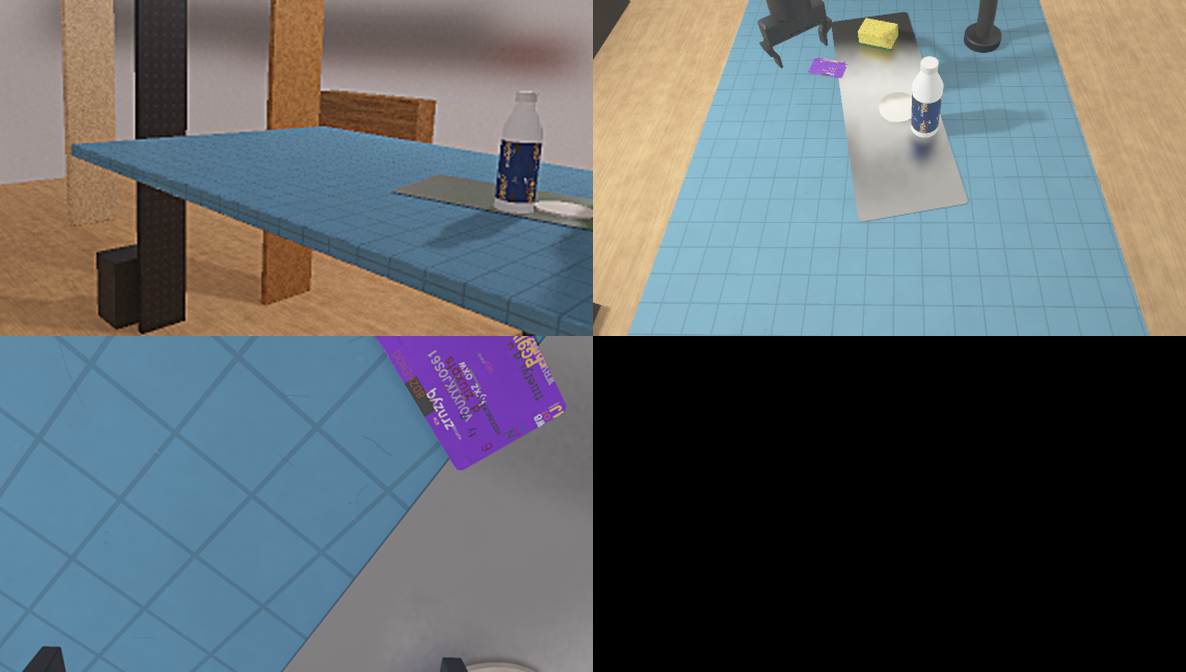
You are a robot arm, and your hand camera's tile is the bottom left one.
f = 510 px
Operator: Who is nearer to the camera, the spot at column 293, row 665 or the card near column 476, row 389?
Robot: the card near column 476, row 389
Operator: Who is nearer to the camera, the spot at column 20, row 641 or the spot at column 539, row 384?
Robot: the spot at column 539, row 384
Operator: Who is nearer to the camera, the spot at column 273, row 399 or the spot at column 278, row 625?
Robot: the spot at column 273, row 399
